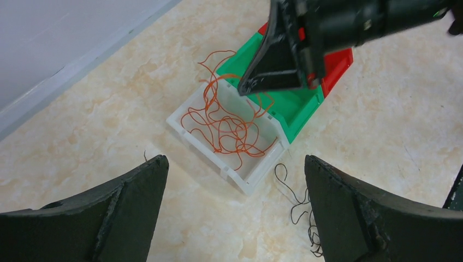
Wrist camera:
Point to the red bin.
<336, 68>
Locate a white bin with one point.
<182, 130>
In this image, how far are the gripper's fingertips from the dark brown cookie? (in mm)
I don't see the dark brown cookie anywhere in the frame.
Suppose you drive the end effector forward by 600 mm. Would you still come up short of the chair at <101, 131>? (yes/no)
I can't spot any chair.
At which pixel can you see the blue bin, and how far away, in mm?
The camera can't see the blue bin from here.
